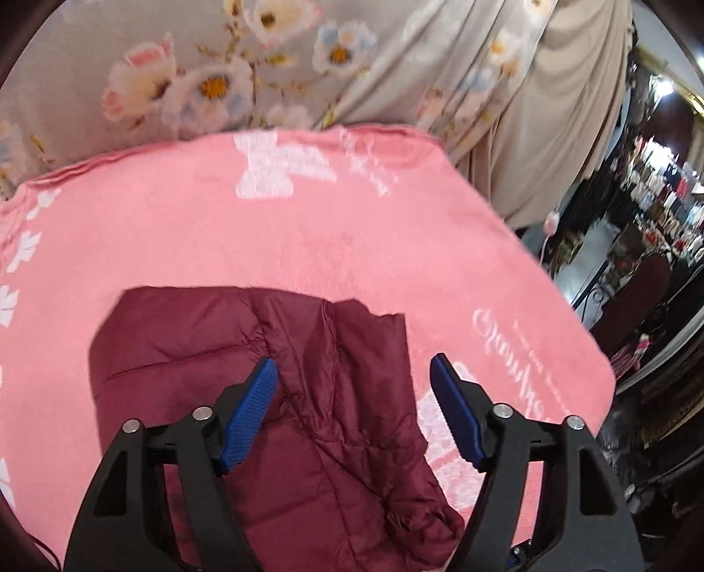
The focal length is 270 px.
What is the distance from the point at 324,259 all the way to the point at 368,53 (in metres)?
0.555

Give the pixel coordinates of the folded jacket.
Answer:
(308, 419)

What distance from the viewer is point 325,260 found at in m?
0.392

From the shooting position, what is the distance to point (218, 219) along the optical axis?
1.295ft

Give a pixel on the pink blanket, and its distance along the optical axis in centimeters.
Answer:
[308,238], 41.2 centimeters

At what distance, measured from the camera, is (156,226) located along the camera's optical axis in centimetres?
35.4

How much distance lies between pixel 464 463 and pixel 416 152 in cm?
73.6

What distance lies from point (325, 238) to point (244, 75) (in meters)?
0.438

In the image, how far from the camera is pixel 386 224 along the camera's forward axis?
18.95 inches

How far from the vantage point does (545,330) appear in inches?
16.49

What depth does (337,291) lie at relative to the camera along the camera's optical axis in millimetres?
363

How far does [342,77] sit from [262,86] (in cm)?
19.9

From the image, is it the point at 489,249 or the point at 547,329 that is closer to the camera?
the point at 547,329

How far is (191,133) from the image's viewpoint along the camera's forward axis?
50.0 cm

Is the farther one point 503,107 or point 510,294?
point 503,107

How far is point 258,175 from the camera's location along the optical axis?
0.491 meters

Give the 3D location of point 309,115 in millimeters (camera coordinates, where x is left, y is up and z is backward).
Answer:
(110, 446, -615)

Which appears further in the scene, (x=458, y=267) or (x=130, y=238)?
(x=458, y=267)

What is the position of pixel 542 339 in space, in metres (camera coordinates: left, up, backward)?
(-0.350, -0.100, -0.402)
